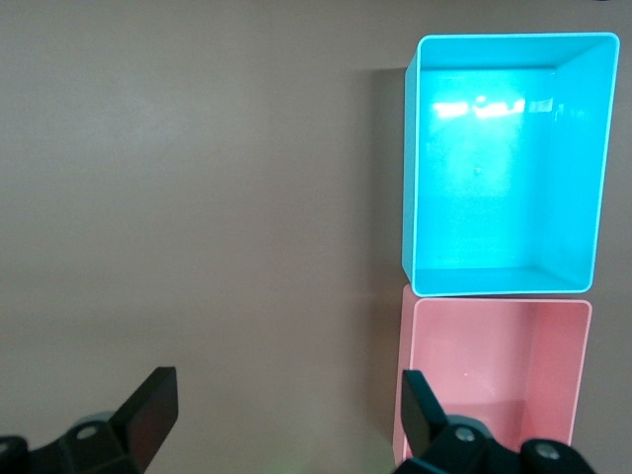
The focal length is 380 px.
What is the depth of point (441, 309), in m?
0.60
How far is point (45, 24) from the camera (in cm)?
52.6
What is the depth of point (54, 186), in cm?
56.4
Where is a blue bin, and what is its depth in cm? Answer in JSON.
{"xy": [510, 111], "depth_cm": 55.2}
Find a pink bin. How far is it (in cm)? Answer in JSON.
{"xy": [501, 360], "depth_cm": 61.9}
